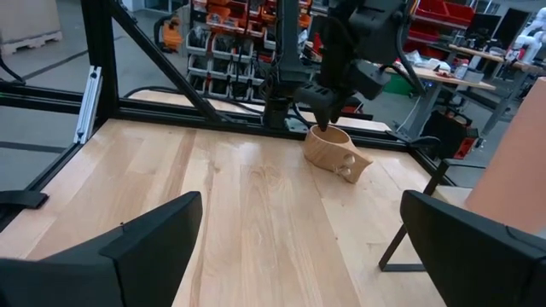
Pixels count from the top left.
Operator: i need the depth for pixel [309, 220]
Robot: 43.0 cm, roughly.
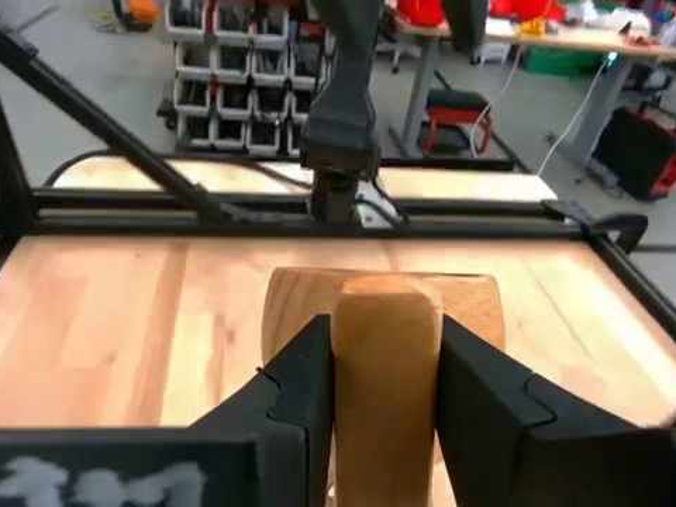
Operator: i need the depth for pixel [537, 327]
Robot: 49.5 cm, roughly.
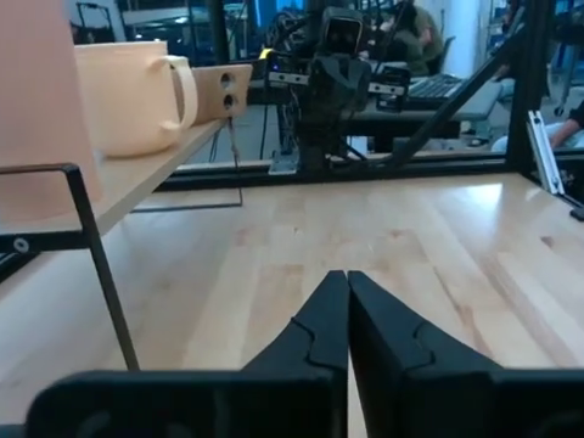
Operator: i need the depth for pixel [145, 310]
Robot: 39.3 cm, roughly.
